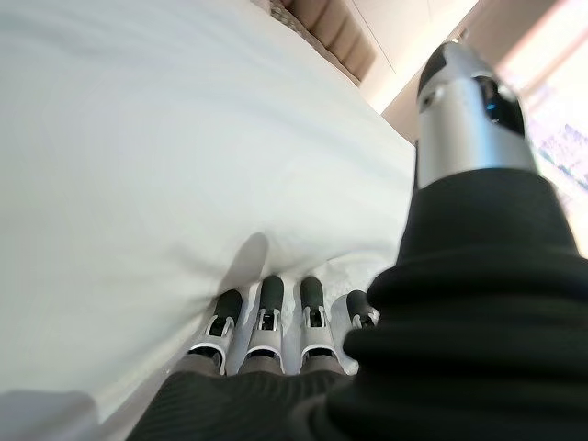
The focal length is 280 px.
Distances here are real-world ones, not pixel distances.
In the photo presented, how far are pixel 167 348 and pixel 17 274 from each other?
54 mm

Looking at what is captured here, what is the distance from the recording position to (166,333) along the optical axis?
10.6 cm

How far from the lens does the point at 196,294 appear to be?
0.387ft

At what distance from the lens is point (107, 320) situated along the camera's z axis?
0.097 metres

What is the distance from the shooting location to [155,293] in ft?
0.356

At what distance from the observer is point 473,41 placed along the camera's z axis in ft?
6.552

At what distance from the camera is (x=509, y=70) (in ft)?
6.885

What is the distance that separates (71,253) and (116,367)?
4.3 cm

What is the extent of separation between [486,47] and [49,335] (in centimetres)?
276.6

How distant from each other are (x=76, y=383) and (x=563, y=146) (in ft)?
9.058

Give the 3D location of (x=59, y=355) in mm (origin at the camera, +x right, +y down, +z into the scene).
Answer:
(-72, 40, 88)

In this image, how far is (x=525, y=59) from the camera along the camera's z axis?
2.050 meters

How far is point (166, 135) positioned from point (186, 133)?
0.012 m

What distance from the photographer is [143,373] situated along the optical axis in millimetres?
97

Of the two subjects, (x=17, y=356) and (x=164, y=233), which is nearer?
(x=17, y=356)

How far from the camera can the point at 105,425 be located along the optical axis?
87 millimetres

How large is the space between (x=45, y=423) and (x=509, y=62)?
9.555ft

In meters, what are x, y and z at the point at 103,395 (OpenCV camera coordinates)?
(-0.059, 0.053, 0.090)

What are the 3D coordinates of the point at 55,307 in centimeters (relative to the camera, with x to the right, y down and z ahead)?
(-7.7, 2.6, 9.2)

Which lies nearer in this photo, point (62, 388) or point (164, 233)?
point (62, 388)
